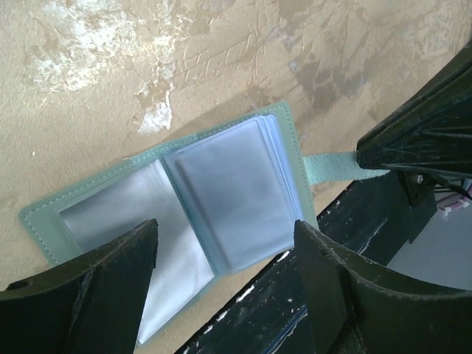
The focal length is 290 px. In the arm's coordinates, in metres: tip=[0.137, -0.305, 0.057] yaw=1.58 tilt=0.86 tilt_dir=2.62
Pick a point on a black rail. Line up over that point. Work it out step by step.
Black rail: pixel (295, 295)
Where the gripper would land: (199, 213)
Offset right in the image ≈ 0.094 m
Offset up in the image ≈ -0.088 m
Image right, in the arm's axes = (cos(yaw), sin(yaw)) = (cos(1.58), sin(1.58)) = (-0.009, 1.000)
Image up, in the arm's axes = (-sin(yaw), cos(yaw)) = (-1.000, -0.009)
Move = offset right * image right + offset up * image up = 0.094 * (-0.009, 1.000) + (-0.088) * (-1.000, -0.009) = (0.087, 0.095) m
Goal = tip + move = (0.137, -0.305) + (0.087, 0.095) = (0.224, -0.210) m
Length of the move = sqrt(0.087^2 + 0.095^2) = 0.129 m
Lined up before the move (within 0.02 m)? 0.129 >= 0.02, so no
